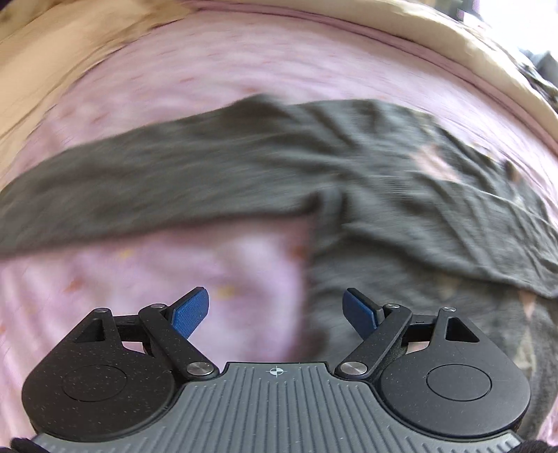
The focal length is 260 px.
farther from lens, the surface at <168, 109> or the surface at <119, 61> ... surface at <119, 61>
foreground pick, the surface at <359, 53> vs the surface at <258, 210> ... surface at <258, 210>
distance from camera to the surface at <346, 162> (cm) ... 23.3
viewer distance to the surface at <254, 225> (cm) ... 20.1
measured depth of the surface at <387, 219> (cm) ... 21.3
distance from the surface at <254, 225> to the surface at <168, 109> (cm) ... 17.5
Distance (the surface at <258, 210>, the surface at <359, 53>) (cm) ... 40.1
